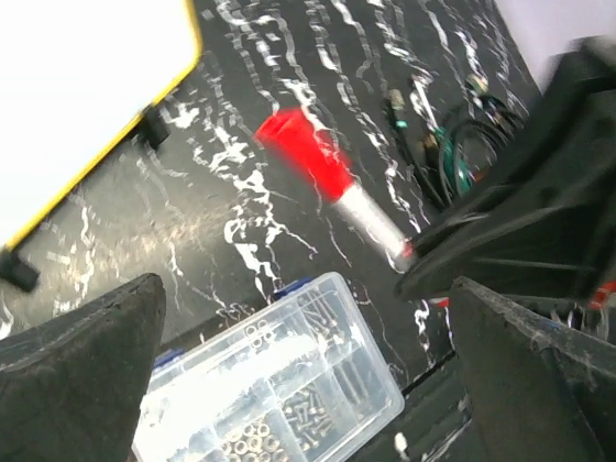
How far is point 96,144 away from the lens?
0.351 m

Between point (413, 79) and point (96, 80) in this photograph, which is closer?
point (96, 80)

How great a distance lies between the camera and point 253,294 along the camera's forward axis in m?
0.415

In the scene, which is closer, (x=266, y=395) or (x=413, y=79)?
(x=266, y=395)

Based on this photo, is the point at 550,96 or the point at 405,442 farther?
the point at 405,442

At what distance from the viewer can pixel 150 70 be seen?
1.211 ft

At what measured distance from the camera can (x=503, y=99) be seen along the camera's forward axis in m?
0.644

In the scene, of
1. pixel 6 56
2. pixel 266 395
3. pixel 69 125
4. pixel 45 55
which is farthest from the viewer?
pixel 266 395

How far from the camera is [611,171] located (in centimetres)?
16.5

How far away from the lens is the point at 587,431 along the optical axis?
0.074 meters

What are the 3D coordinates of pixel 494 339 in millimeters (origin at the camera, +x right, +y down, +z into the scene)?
(44, 26, 111)

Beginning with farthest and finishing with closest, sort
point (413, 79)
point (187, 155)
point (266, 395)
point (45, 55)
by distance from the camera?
point (413, 79), point (187, 155), point (266, 395), point (45, 55)

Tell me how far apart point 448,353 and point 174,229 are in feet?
1.017

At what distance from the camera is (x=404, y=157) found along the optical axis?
0.534 m

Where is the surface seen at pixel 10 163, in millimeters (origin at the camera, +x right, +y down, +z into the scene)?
(-186, -42, 296)

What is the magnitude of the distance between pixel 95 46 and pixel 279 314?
0.763 ft

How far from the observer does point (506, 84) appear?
0.656 meters

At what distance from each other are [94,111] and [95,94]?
0.013 metres

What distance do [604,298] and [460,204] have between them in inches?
2.95

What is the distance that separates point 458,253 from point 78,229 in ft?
0.934

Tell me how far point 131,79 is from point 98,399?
1.003 feet

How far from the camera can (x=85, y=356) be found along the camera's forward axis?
9.8 centimetres

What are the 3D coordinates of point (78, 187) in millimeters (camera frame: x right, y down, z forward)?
(-178, -34, 368)
